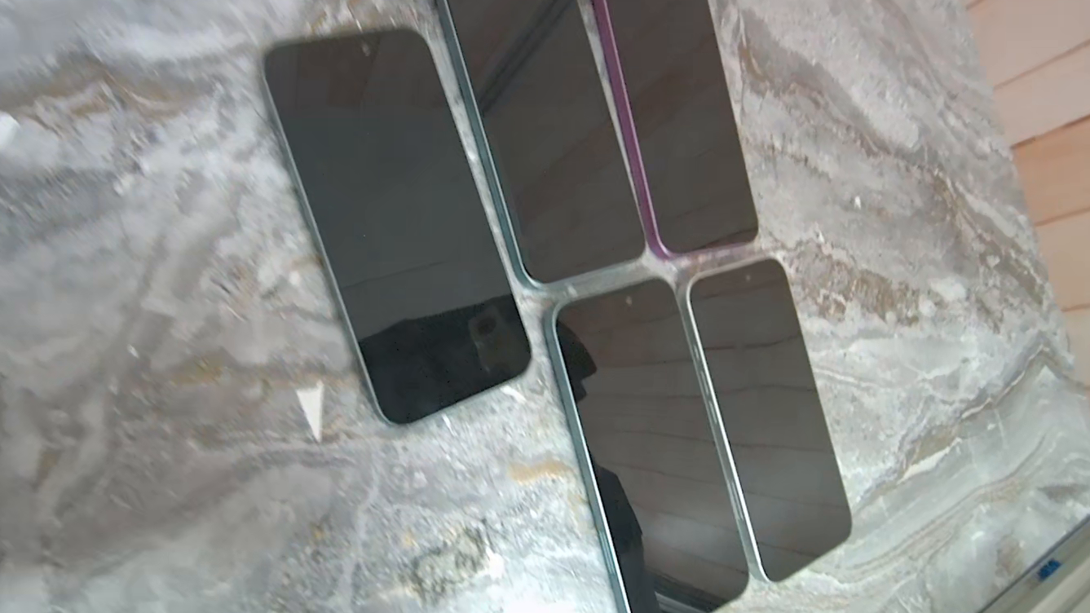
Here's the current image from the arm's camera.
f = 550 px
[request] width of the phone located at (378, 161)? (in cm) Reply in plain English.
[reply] A grasp on the phone located at (378, 161) requires a jaw opening of about 6.9 cm.
